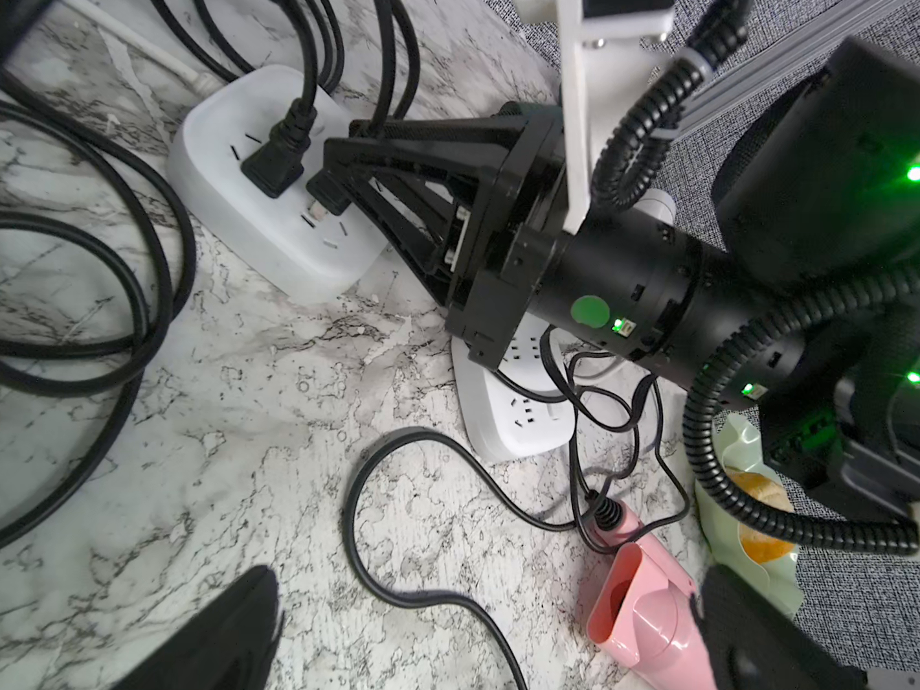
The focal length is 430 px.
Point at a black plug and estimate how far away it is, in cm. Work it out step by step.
Pixel: (271, 168)
Endpoints: (257, 185), (315, 115)
Size in pixels = √((315 - 257)² + (185 - 115)²) = 91 px
True size ≈ 4.0 cm
Distance = focal length · true size / size in pixels = 430 · 4.0 / 91 = 18.9 cm
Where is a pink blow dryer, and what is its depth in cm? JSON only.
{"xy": [643, 627], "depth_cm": 29.7}
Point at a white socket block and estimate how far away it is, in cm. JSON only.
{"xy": [310, 254], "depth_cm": 20.1}
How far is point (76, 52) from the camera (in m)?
0.179
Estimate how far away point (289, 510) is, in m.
0.193
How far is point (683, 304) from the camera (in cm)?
16.0
